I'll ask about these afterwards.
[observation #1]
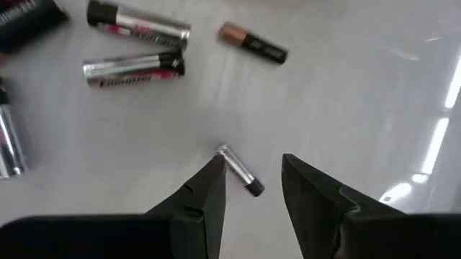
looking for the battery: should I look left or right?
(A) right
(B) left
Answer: B
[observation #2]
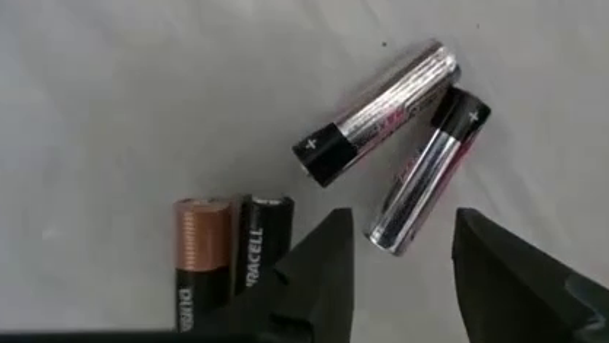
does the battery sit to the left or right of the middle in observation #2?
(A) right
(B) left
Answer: A
